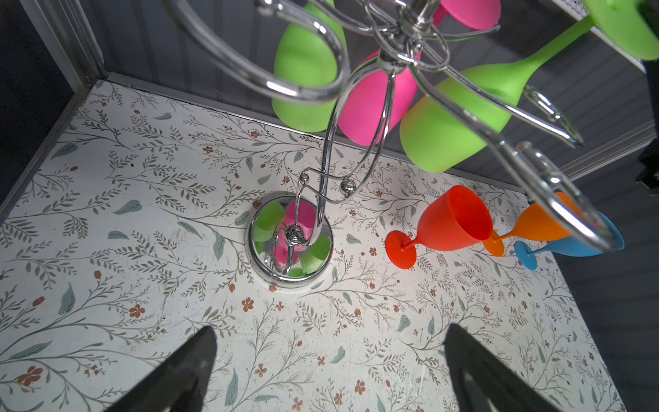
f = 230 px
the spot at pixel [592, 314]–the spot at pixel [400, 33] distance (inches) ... 35.5
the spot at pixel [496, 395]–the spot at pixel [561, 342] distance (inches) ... 27.8
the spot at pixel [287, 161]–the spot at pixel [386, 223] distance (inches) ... 9.3
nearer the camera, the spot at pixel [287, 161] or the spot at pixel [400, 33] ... spot at pixel [400, 33]
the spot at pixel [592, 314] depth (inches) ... 24.5
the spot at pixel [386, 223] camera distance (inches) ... 19.2
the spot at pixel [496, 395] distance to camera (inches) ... 2.6
